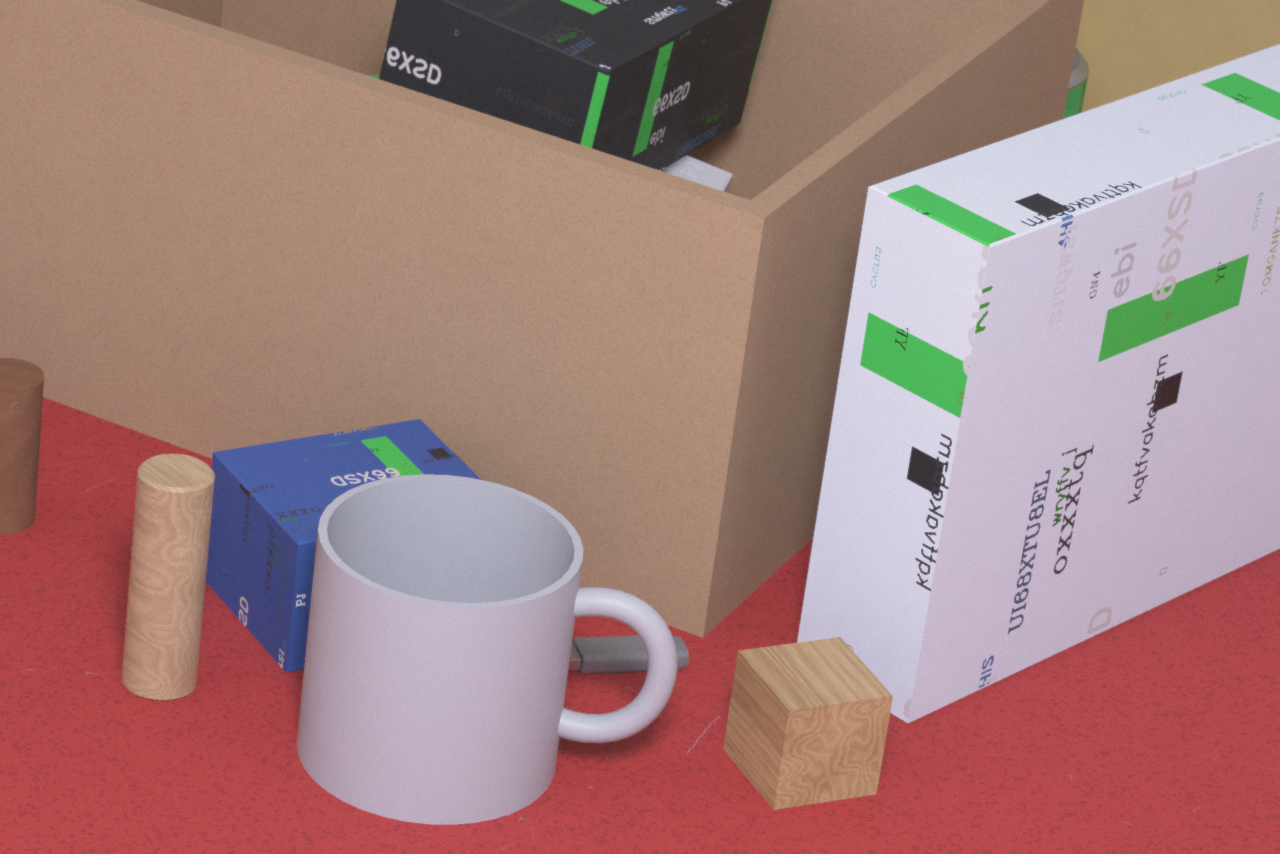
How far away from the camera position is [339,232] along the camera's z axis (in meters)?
1.685

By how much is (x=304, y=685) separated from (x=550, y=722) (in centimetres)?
8.5

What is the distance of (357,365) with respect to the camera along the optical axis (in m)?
1.704

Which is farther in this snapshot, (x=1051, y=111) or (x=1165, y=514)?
(x=1051, y=111)

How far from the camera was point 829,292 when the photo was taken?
168.4cm

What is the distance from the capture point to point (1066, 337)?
1.611 m

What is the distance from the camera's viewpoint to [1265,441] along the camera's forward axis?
1.746 m

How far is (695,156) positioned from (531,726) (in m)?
0.460

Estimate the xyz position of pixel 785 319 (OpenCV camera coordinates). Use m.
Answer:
(0.052, -0.039, 1.650)

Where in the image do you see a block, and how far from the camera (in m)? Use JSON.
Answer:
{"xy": [807, 722], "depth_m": 1.568}

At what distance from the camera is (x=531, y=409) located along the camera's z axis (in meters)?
1.675

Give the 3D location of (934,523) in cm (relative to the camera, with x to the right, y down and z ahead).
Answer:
(10.3, 3.4, 160.5)

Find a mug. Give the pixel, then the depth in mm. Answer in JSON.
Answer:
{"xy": [453, 670], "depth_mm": 1519}

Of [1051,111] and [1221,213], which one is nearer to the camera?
[1221,213]

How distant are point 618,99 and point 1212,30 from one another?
52.4 centimetres

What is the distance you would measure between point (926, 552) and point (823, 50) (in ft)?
1.155

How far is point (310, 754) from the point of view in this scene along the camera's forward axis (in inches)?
61.49

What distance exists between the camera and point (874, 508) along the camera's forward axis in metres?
1.623

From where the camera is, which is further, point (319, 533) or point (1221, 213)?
point (1221, 213)
